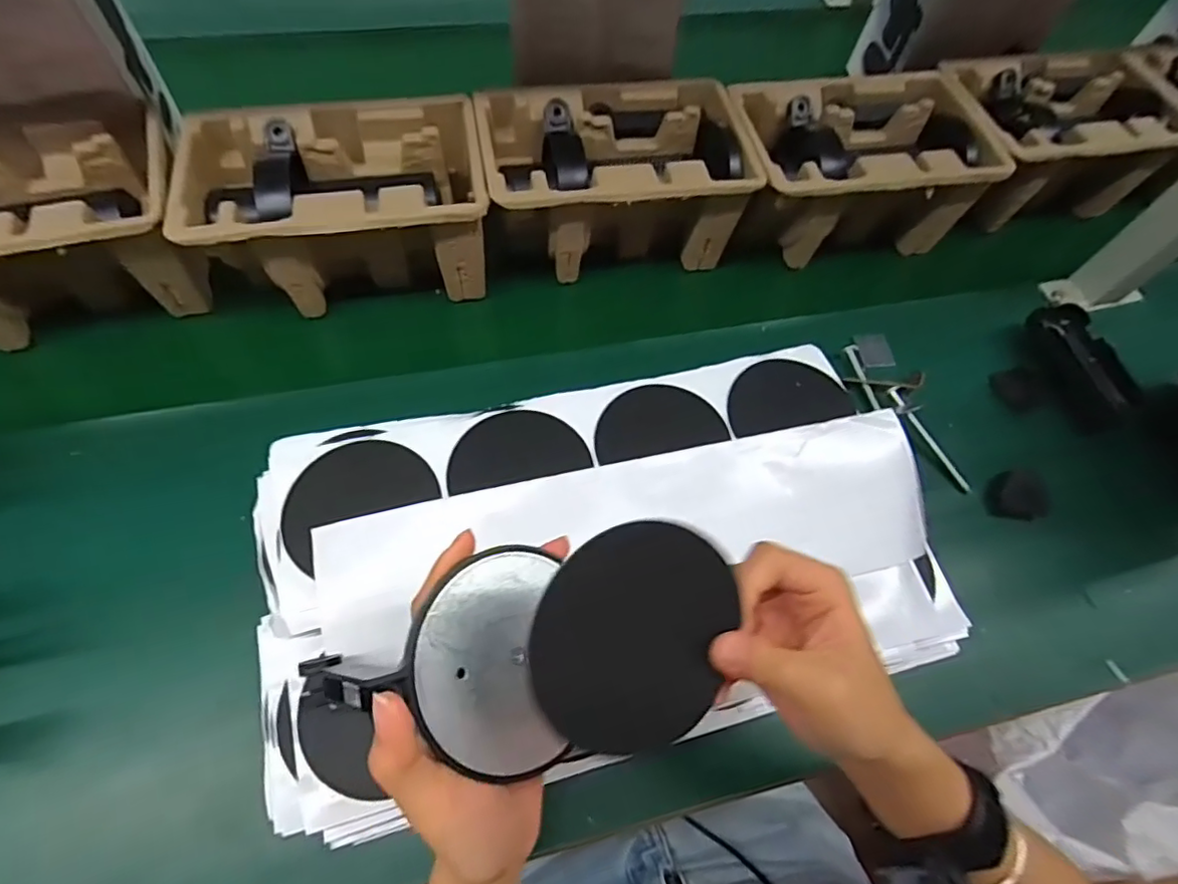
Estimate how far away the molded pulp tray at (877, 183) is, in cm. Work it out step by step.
Edge pixels: (759, 192), (1012, 174)
Real size: about 24.1 cm
Size in pixels = sqrt((1012 - 759)^2 + (192 - 174)^2) = 254 px
Focal length: about 590 px
Depth = focal length * real size / size in pixels = 590 * 24.1 / 254 = 56.0 cm
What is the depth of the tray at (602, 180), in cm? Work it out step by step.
Edge pixels: (485, 180), (765, 180)
Real size: about 25.1 cm
Size in pixels = 765 - 485 = 280 px
Depth = focal length * real size / size in pixels = 590 * 25.1 / 280 = 52.9 cm
